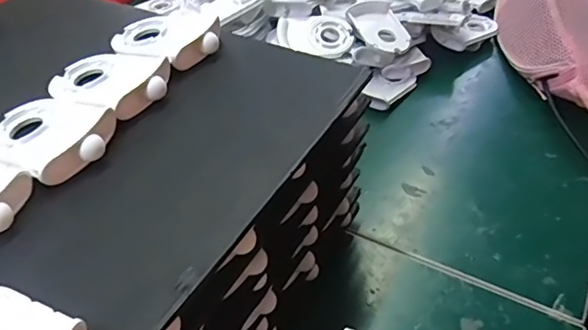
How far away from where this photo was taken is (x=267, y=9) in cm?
59.6

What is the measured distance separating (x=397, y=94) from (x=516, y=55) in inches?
5.88

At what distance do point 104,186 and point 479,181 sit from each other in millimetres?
342

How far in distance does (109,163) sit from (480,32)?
0.48m

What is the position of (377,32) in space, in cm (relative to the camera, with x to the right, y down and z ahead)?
(9.8, -15.7, 58.2)

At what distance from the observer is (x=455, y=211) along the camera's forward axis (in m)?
0.46

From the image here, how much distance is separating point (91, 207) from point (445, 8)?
52.4 cm

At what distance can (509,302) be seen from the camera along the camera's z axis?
0.39 m

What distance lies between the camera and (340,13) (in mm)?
585

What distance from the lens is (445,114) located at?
56.6 centimetres

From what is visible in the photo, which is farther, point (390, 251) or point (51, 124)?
point (390, 251)

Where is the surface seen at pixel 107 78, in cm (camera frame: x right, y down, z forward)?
(-12.9, -6.1, 35.6)

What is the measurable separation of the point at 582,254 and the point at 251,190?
0.42m

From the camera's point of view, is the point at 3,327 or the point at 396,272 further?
the point at 396,272

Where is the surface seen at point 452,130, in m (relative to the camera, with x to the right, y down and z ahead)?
(0.172, -0.038, 0.534)

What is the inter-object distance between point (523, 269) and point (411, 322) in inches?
4.11

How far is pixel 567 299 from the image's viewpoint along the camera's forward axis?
387 mm

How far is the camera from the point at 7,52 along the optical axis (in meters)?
0.42

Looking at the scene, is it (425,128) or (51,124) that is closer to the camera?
(51,124)

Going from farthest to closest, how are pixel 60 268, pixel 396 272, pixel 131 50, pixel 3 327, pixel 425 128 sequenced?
pixel 425 128, pixel 396 272, pixel 131 50, pixel 60 268, pixel 3 327

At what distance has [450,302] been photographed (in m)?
0.40

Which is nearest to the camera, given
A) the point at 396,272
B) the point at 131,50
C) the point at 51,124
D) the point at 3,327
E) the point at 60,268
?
the point at 3,327

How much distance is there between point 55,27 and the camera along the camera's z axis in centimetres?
44.4
